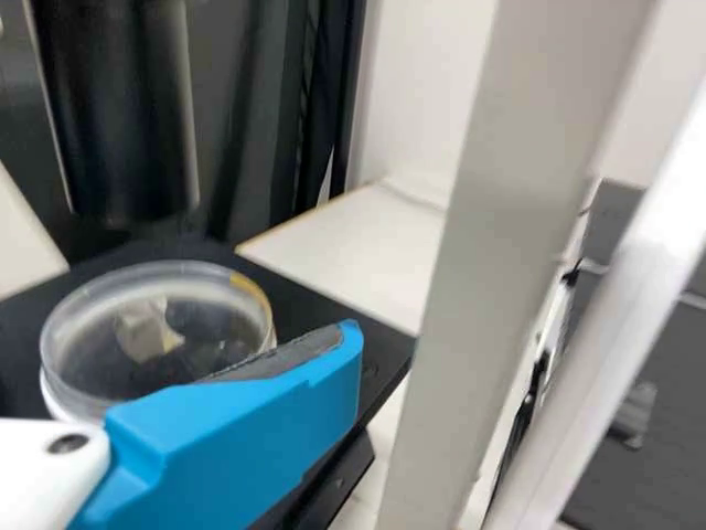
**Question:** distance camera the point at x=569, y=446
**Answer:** 17.6 centimeters.

